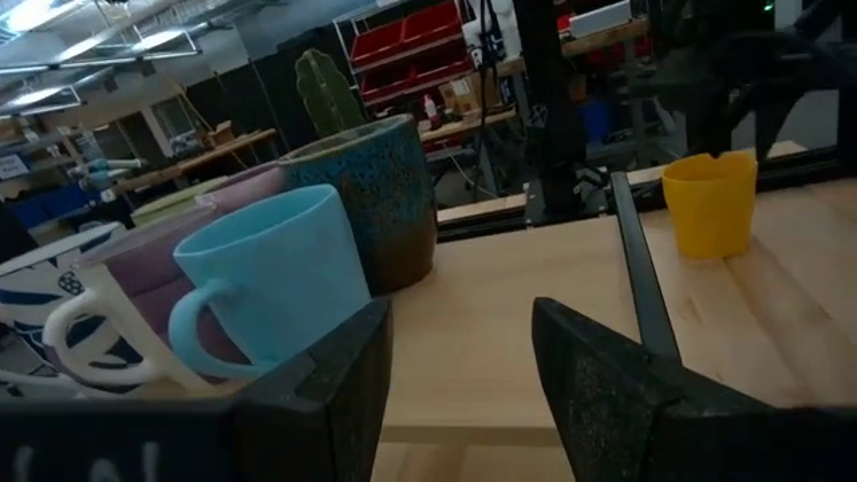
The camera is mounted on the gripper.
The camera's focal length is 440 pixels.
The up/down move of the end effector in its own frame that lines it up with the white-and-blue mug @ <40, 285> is 53 mm down.
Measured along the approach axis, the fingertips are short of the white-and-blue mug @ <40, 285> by 132 mm.
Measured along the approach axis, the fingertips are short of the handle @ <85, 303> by 105 mm.
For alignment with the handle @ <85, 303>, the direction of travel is left.
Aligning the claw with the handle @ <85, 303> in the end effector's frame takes 194 mm left and 51 mm down.
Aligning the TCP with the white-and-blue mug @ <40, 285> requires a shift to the left.
